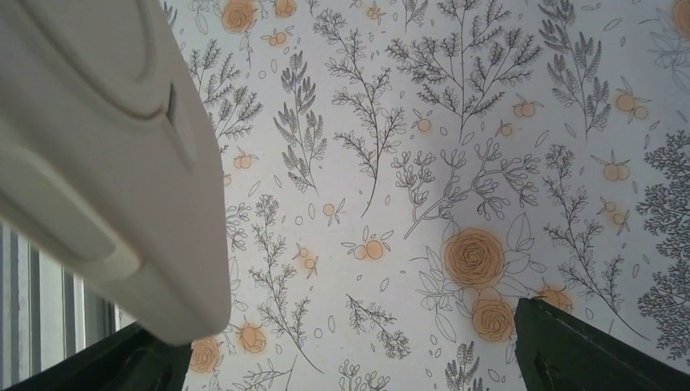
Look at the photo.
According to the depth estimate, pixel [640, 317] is 21.2 cm from the camera.
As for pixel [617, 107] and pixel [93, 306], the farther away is pixel [93, 306].
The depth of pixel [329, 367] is 23.6 cm.
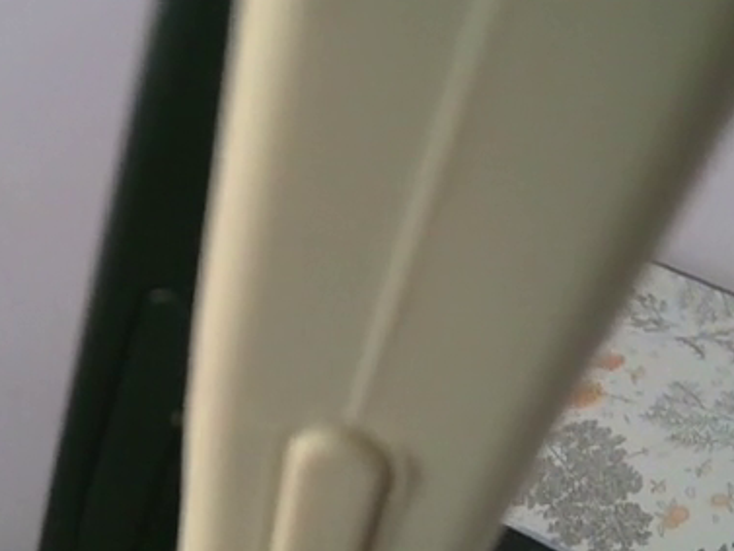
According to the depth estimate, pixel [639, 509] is 52.8 cm from the camera.
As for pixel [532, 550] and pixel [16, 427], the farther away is pixel [16, 427].
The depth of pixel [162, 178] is 5.3 cm.
